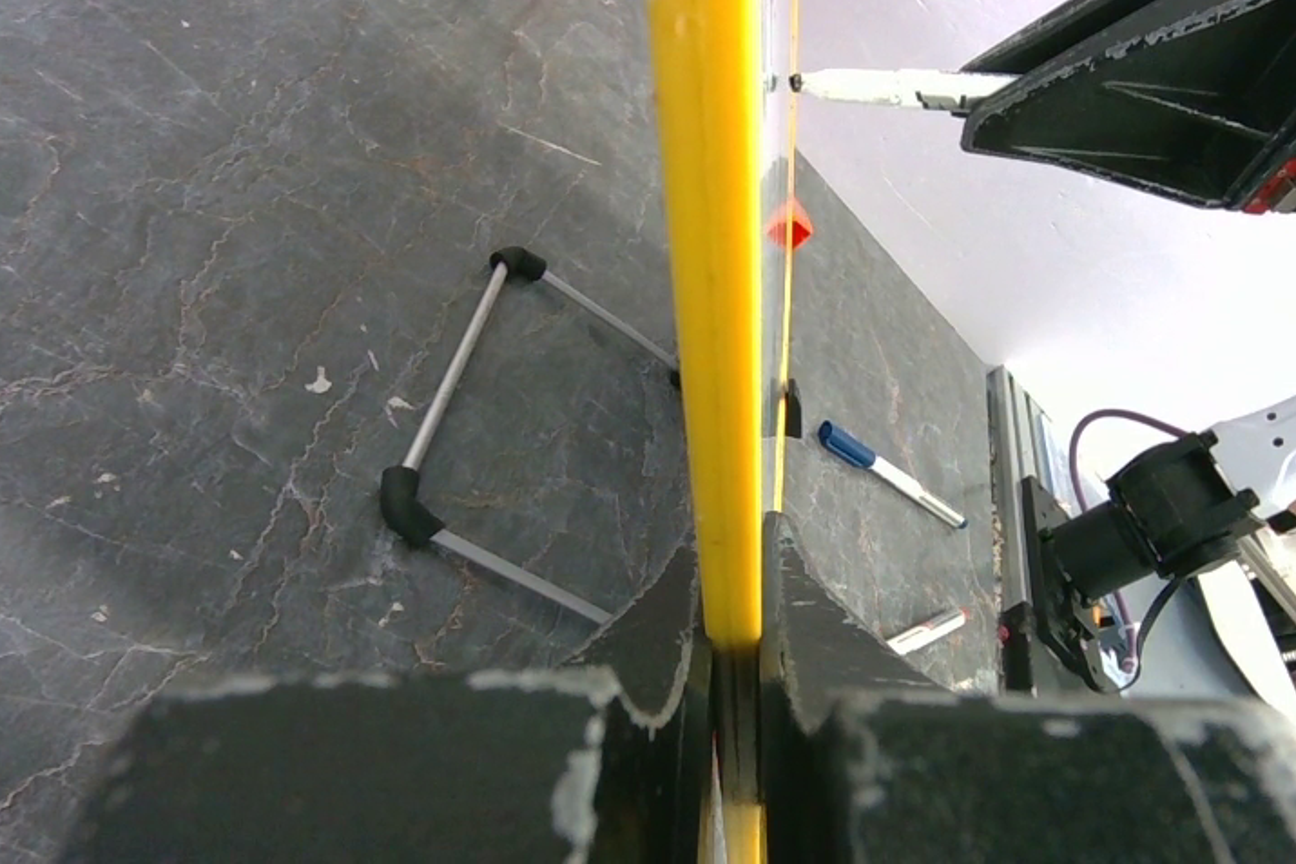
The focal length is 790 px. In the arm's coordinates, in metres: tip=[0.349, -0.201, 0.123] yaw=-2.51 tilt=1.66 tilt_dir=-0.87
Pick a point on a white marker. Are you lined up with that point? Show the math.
White marker: pixel (943, 624)
Where the gripper would land if it went straight down: (461, 740)
Gap right in the picture ~ 0.254 m
Gap up in the picture ~ 0.144 m
Picture right, in the arm's axes = (cos(yaw), sin(yaw)) = (cos(-2.51), sin(-2.51)) = (-0.807, -0.590)
Picture up, in the arm's axes = (-sin(yaw), cos(yaw)) = (0.590, -0.807)
Move = gap right * picture right + gap up * picture up = 0.254 * (-0.807, -0.590) + 0.144 * (0.590, -0.807) = (-0.120, -0.266) m
Goal = tip + move = (0.349, -0.201) + (-0.120, -0.266) = (0.229, -0.467) m
Distance to move = sqrt((-0.120)**2 + (-0.266)**2) = 0.292 m
Lined up (within 0.02 m)? 0.292 >= 0.02, so no
